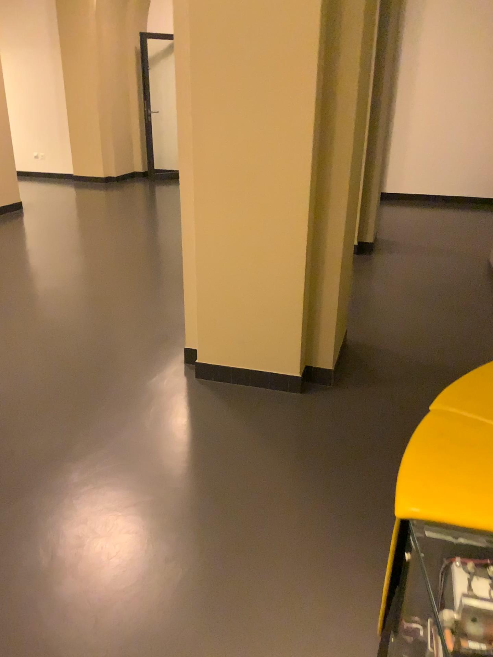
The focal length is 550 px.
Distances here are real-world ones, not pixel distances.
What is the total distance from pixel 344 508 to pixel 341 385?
35.5 inches

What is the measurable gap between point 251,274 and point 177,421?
0.75 m

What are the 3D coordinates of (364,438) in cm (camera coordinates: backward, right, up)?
(-235, 51, -51)

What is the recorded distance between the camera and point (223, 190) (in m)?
2.43

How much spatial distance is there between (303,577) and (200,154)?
1764mm

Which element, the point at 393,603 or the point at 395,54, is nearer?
the point at 393,603

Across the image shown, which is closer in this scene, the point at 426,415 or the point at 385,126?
the point at 426,415

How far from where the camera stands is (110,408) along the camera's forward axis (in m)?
2.56

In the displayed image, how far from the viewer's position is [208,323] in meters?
2.72

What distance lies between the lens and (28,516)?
1894mm

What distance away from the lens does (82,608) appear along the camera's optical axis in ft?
5.11

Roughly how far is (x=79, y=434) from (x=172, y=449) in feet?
1.40

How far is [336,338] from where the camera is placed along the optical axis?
8.88 feet

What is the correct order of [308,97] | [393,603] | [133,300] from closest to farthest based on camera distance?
[393,603] < [308,97] < [133,300]

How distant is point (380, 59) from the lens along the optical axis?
14.7 ft

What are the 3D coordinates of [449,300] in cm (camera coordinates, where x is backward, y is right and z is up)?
(-397, 149, 15)

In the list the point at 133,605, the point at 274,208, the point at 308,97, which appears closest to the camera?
the point at 133,605

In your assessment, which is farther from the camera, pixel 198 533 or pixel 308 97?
pixel 308 97

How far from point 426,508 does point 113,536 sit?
106 cm

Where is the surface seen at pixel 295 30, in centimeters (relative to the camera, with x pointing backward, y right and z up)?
(-212, 19, 113)

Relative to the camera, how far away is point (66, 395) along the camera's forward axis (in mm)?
2656

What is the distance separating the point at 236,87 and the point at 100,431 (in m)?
1.57

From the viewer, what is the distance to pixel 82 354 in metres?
3.07
